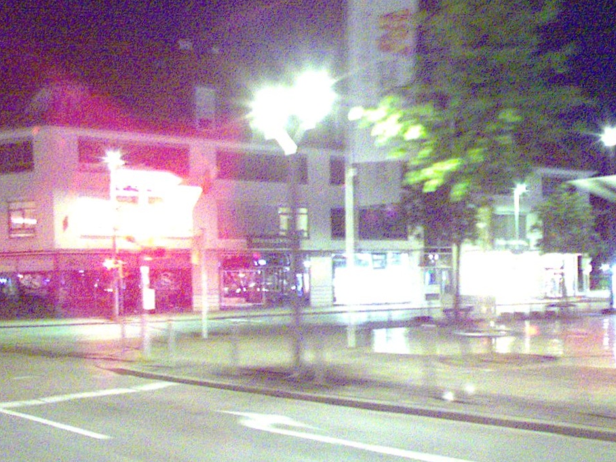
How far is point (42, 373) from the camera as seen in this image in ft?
46.6

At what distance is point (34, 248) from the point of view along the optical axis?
38.3m

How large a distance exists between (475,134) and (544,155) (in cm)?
177

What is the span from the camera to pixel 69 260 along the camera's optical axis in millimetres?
38078

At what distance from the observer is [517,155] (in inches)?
502

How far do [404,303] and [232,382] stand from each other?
3784cm

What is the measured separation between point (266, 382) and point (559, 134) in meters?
6.37

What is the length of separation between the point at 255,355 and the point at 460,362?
17.0 feet

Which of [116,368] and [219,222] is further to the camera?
[219,222]

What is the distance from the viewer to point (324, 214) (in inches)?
1761

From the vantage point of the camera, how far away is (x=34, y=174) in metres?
38.6

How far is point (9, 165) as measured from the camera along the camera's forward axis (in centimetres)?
3978

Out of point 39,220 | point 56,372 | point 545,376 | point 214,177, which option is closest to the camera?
point 545,376

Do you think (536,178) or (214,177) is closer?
(536,178)

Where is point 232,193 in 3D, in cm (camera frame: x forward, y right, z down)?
(4218, -450, -220)

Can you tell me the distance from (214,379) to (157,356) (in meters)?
6.07

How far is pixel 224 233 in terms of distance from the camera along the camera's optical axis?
138 feet

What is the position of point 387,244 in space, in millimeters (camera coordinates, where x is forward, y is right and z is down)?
(46594, 5570, 911)

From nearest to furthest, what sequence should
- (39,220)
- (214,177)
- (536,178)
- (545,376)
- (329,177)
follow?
(545,376)
(536,178)
(39,220)
(214,177)
(329,177)

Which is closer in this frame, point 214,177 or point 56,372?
point 56,372

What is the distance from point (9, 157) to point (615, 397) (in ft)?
125

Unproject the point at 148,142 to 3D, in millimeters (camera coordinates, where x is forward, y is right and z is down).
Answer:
(40310, -9036, -4850)

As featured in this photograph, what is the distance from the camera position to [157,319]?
127ft
